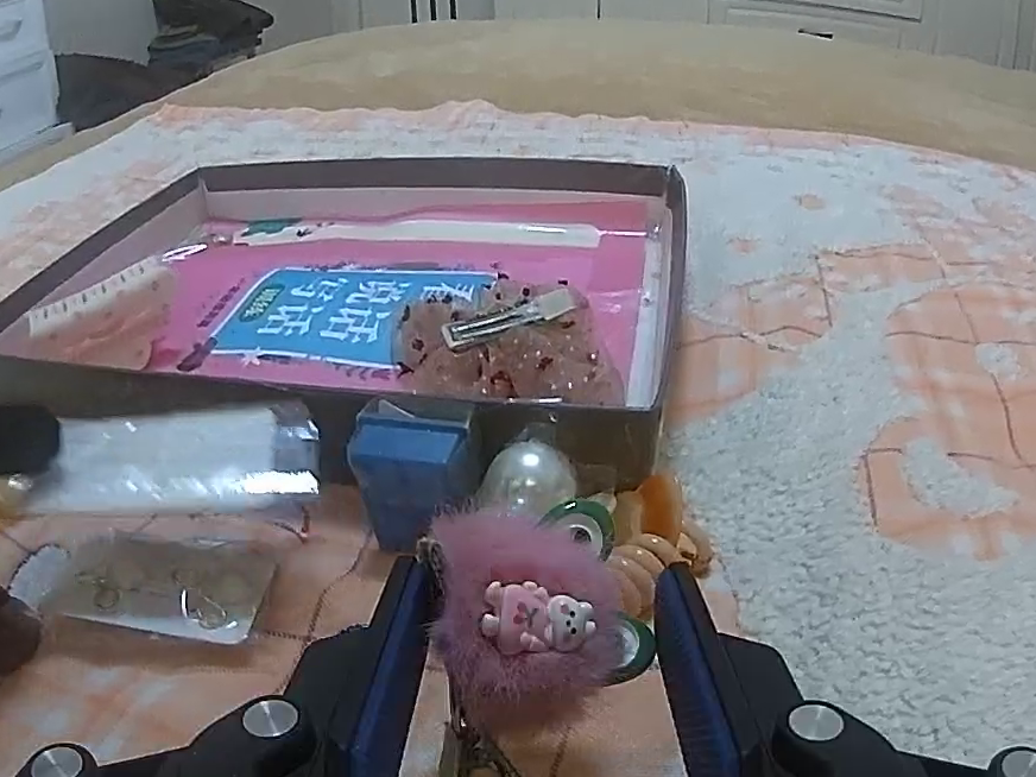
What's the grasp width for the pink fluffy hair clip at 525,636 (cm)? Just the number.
2.8

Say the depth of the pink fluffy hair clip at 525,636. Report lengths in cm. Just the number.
10.3

